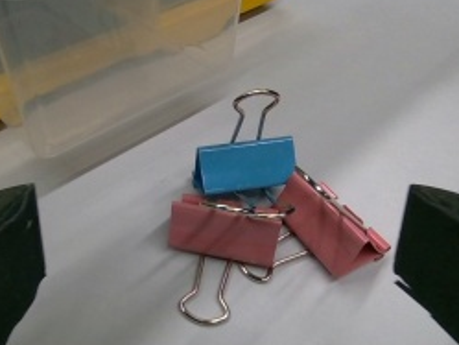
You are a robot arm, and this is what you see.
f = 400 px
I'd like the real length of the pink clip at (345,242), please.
About 4.2 centimetres.
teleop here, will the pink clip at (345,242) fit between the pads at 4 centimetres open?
Yes
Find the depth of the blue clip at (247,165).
16.7 centimetres.
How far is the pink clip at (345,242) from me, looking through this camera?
About 14.8 centimetres from the camera.
